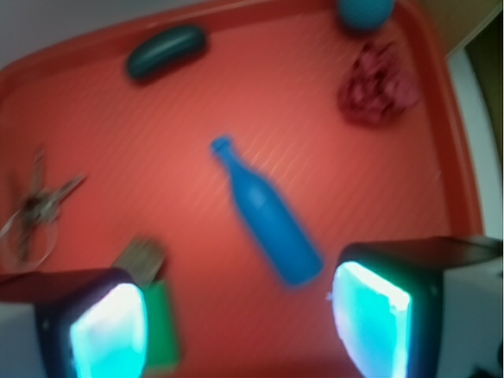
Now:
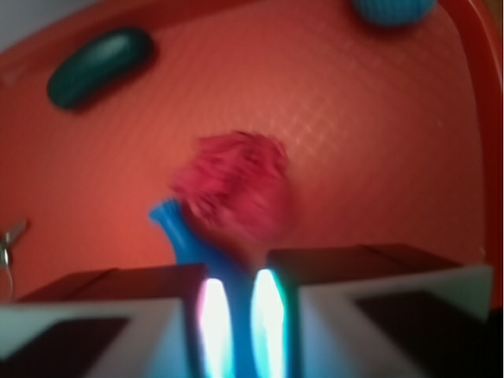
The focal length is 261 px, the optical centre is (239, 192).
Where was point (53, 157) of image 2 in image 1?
[116, 120]
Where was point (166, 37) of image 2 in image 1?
[216, 38]
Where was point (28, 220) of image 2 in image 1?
[83, 173]
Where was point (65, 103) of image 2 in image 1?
[138, 76]
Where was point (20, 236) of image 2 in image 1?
[74, 189]
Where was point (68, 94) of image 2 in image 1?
[142, 68]
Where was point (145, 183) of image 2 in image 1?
[195, 136]
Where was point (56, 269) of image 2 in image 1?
[104, 215]
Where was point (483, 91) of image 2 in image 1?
[424, 69]
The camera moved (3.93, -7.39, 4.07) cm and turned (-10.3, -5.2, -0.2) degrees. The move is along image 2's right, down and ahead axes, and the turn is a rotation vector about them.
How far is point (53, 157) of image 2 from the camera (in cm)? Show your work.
Match in image 1: (116, 120)
Lens distortion: too large to triangulate
Estimated depth ≈ 16.2 cm
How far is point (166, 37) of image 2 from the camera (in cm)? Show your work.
Match in image 1: (216, 38)
Lens distortion: too large to triangulate
Estimated depth ≈ 13.7 cm
